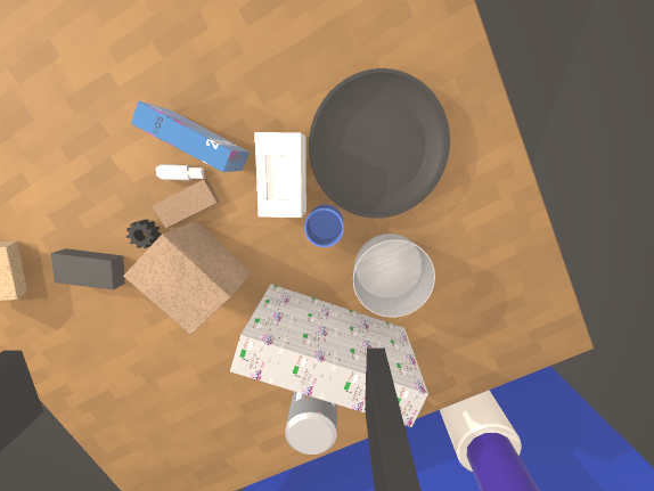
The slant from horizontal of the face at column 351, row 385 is 0 degrees.
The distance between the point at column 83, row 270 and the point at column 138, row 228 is 3 inches.
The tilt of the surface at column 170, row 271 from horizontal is 0 degrees.
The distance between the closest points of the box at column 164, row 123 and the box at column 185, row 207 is 1 inch.
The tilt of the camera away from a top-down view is 13 degrees.
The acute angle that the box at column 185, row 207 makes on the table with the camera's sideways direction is 25 degrees.
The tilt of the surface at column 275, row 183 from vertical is 90 degrees.
